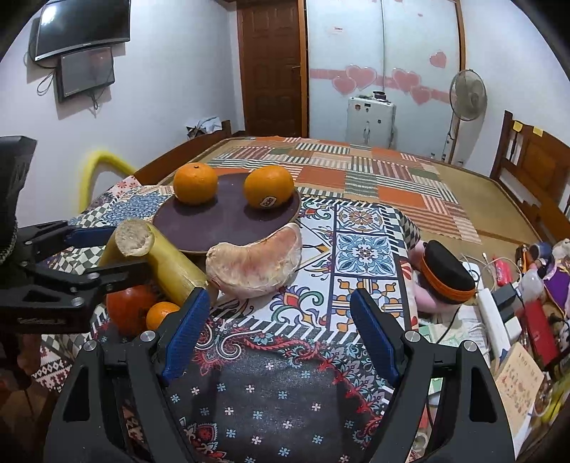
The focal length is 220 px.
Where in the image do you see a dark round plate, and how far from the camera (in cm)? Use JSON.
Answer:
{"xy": [228, 219], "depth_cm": 27.4}

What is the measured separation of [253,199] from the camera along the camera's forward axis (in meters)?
0.262

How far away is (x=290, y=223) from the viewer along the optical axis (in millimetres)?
219

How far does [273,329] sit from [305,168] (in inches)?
31.64

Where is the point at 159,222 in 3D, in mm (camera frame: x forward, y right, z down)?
(256, -155, -18)

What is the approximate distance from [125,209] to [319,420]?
0.428 metres

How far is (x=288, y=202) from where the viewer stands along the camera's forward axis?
275mm

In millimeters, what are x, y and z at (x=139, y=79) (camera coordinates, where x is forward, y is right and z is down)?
(1055, -1007, -1139)

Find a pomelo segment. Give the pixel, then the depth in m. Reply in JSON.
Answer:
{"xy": [257, 262], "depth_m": 0.182}

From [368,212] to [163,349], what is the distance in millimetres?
288

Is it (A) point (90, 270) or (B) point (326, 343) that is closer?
(A) point (90, 270)

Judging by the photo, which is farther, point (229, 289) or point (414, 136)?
point (414, 136)

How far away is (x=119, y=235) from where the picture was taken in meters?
0.132

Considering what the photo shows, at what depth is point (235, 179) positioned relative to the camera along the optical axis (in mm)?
345

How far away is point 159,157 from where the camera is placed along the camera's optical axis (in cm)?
83.7

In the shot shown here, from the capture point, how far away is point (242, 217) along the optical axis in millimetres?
274

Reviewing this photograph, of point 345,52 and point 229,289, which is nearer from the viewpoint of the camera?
point 229,289

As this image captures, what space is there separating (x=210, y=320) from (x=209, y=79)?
2517 millimetres

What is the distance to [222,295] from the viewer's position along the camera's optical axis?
0.617 feet
